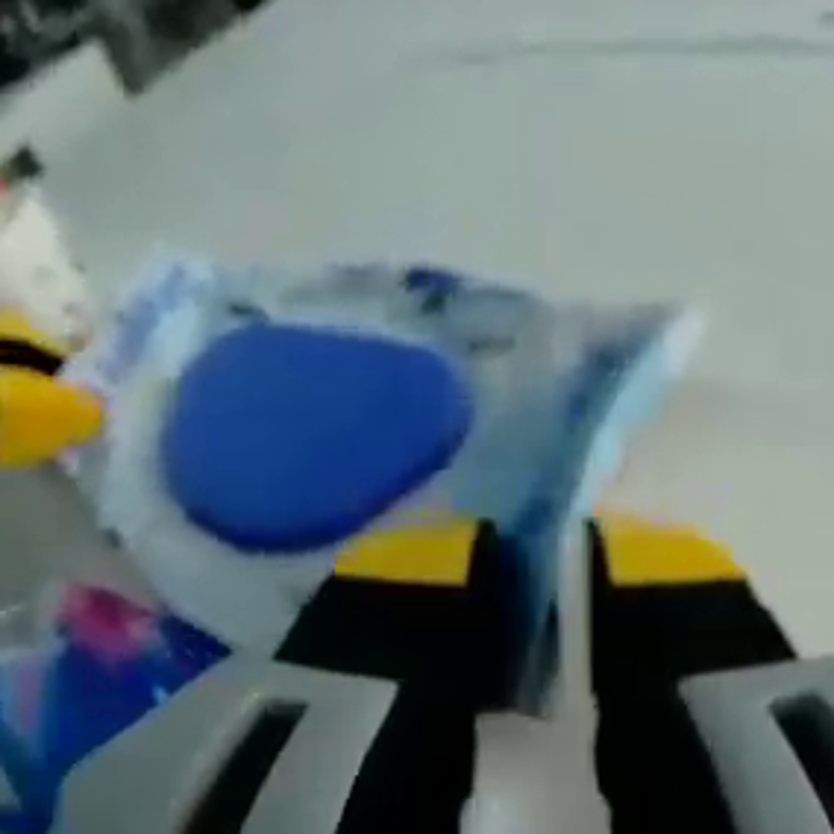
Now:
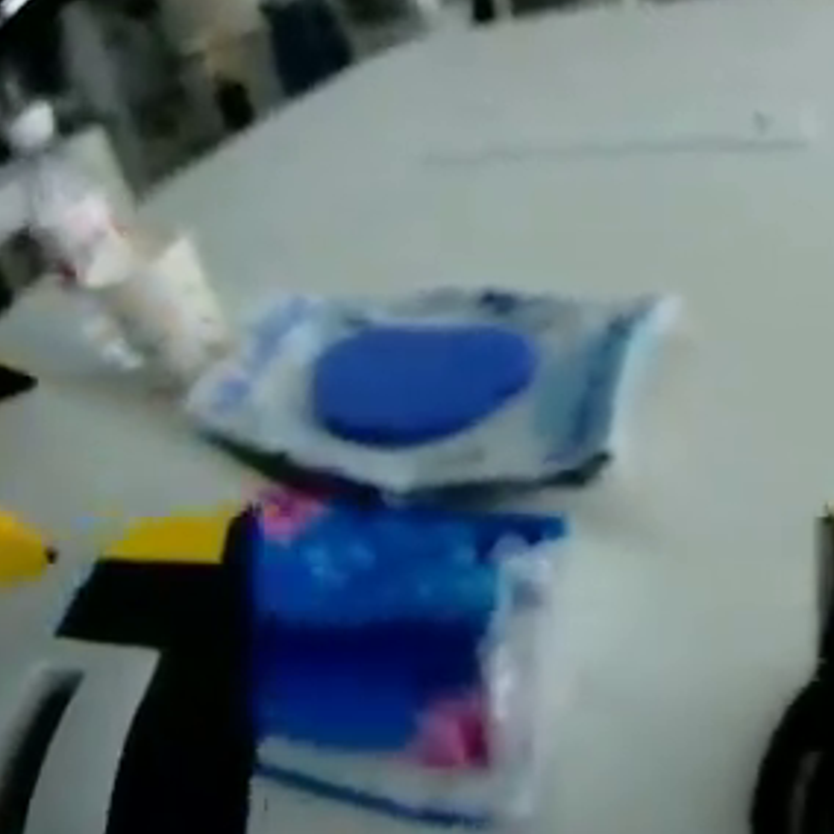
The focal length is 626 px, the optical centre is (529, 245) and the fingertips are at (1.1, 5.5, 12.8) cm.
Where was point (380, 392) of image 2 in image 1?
[249, 454]
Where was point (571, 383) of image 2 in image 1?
[517, 466]
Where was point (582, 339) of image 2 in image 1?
[546, 383]
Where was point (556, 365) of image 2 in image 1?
[499, 429]
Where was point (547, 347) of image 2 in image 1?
[489, 393]
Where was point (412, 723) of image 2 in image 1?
out of view
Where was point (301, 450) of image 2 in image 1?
[134, 536]
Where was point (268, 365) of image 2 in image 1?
[131, 373]
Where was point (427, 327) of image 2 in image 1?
[329, 331]
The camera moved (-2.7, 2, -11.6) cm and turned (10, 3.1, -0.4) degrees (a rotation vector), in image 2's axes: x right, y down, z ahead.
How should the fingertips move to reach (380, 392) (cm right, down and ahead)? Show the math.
Same point in image 1: (249, 454)
Lens distortion: too large to triangulate
Depth ≈ 25.5 cm
Right of the camera ≈ -6.3 cm
Down from the camera ≈ 6.2 cm
Offset = (right, down, depth) - fingertips = (-6.3, 6.2, 25.5) - (1.1, 5.5, 12.8) = (-7.4, 0.7, 12.7) cm
Between the fingers? no
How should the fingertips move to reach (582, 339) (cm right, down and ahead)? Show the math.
Same point in image 1: (546, 383)
Lens distortion: small
Without the rotation = (546, 383) rotated by (-10, -3.1, 0.4) degrees = (511, 503)
Shift in y = 503 - 339 = 164 px
Pixels from centre = 503 - 245 = 258 px
Depth = (focal length * move down - pixels from centre * move ahead) / shift = (626 * 2 - 258 * (-11.6)) / 164 = (1252 - (-2992.8)) / 164 = 4244.8 / 164 = 25.9 cm
Right of the camera = (x - centre x) * depth / focal length = (582 - 529) * 25.9 / 626 = 2.2 cm
Down from the camera = (y - centre y) * depth / focal length = (339 - 245) * 25.9 / 626 = 3.9 cm
Offset = (right, down, depth) - fingertips = (2.2, 3.9, 25.9) - (1.1, 5.5, 12.8) = (1.1, -1.6, 13.1) cm
Between the fingers? no
